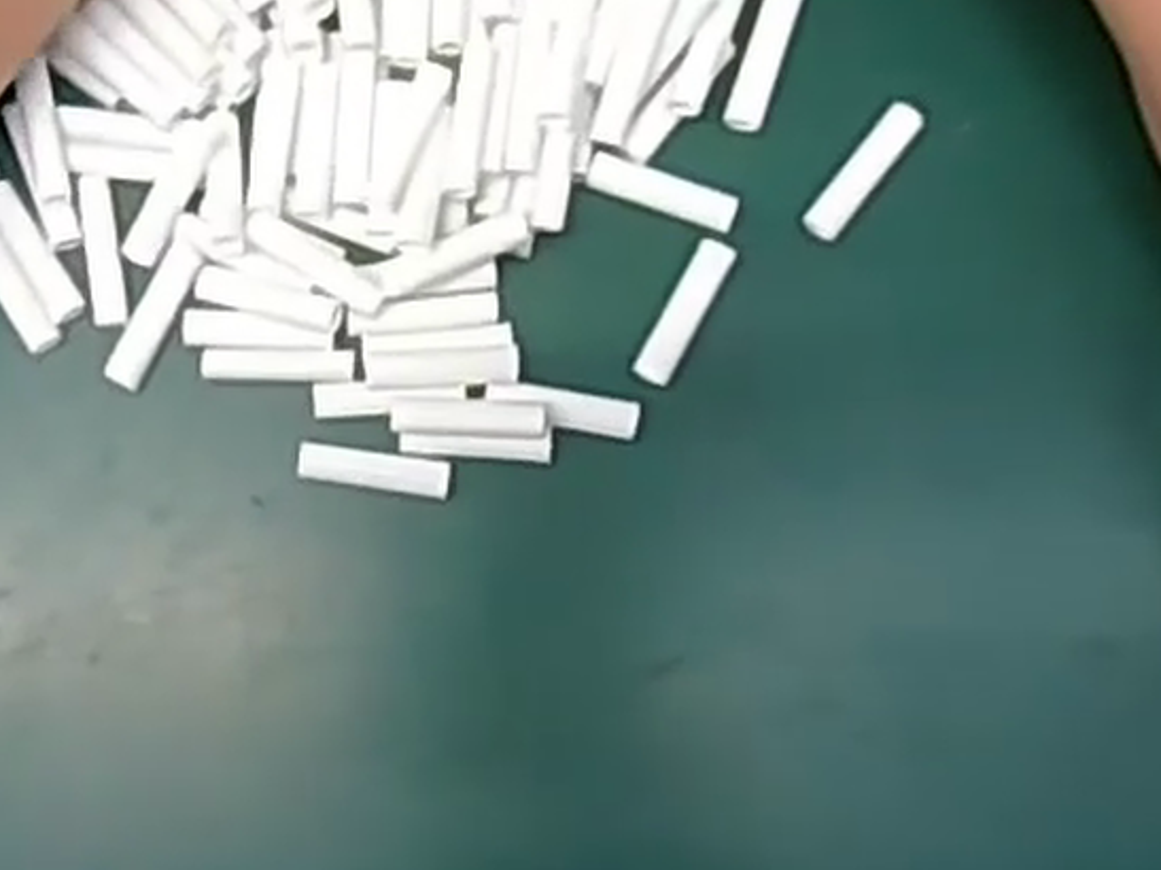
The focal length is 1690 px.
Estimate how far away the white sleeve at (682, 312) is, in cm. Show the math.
Edges: (725, 238), (643, 390)
Physical size ~ 2.5 cm
Apparent size = sqrt((725 - 643)**2 + (390 - 238)**2) = 173 px
Distance = focal length * physical size / apparent size = 1690 * 2.5 / 173 = 24.4 cm
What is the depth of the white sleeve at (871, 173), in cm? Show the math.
Edges: (917, 105), (811, 239)
Physical size ~ 2.5 cm
Apparent size = sqrt((917 - 811)**2 + (239 - 105)**2) = 171 px
Distance = focal length * physical size / apparent size = 1690 * 2.5 / 171 = 24.7 cm
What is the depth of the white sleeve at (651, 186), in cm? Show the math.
Edges: (585, 166), (737, 221)
Physical size ~ 2.4 cm
Apparent size = sqrt((737 - 585)**2 + (221 - 166)**2) = 162 px
Distance = focal length * physical size / apparent size = 1690 * 2.4 / 162 = 25.0 cm
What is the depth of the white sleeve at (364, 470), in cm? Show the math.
Edges: (297, 458), (451, 482)
Physical size ~ 2.3 cm
Apparent size = sqrt((451 - 297)**2 + (482 - 458)**2) = 156 px
Distance = focal length * physical size / apparent size = 1690 * 2.3 / 156 = 24.9 cm
